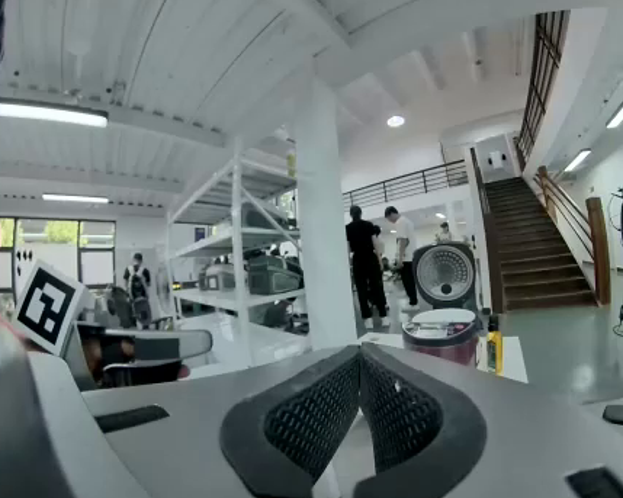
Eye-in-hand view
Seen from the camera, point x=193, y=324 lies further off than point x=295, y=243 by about 0.86 m.
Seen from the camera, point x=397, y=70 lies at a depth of 4.29 m.
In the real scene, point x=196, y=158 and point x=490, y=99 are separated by 7.13 m, point to point.
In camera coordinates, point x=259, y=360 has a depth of 1.41 m.
